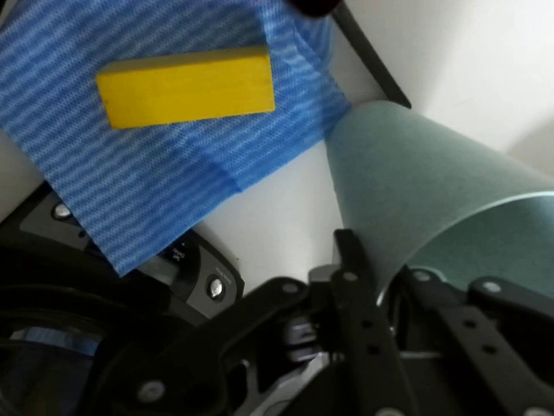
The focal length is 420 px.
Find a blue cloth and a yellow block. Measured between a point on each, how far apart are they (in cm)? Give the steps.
Blue cloth: at (140, 179), depth ≈ 24.4 cm
Yellow block: at (188, 87), depth ≈ 20.2 cm
Gap in the image plane ≈ 5.6 cm
Depth gap = 24.4 - 20.2 = 4.2 cm
Total distance = √(gap in the image plane² + depth gap²) = √(5.6² + 4.2²) = 7.0 cm
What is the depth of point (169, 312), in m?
0.256
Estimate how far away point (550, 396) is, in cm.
7.5
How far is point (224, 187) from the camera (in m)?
0.256
